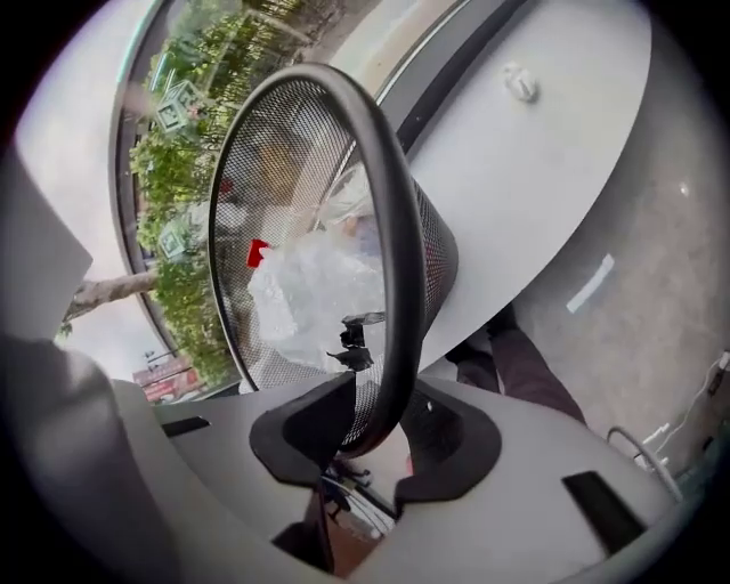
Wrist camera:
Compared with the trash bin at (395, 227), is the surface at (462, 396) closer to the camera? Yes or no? No
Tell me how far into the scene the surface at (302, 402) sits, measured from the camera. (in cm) Approx. 6.5 cm
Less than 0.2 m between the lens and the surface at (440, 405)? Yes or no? Yes
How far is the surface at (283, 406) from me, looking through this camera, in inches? Approx. 2.4 in
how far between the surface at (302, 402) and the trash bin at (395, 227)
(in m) Approx. 0.077 m
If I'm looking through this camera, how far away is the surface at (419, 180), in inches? Approx. 10.7 in
